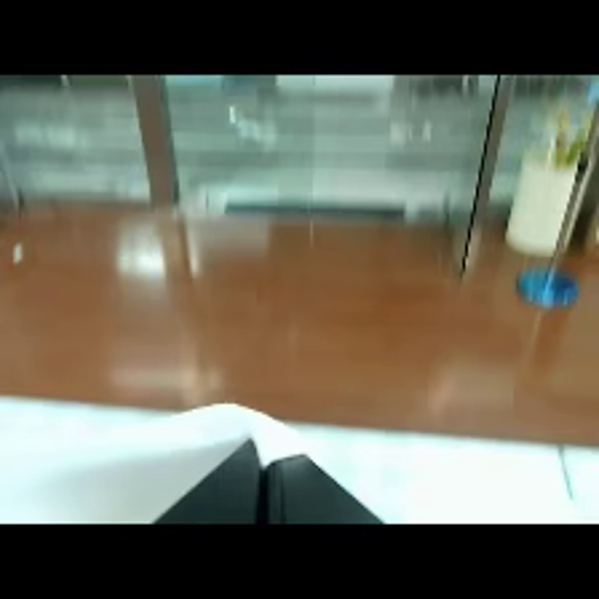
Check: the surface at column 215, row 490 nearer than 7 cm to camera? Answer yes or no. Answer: no
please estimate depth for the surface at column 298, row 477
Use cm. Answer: 15.9 cm or so.
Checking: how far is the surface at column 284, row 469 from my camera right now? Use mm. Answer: Depth: 165 mm.
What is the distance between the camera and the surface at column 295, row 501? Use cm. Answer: That's 14.6 cm.
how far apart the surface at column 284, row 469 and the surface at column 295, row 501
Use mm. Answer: Best guess: 20 mm.
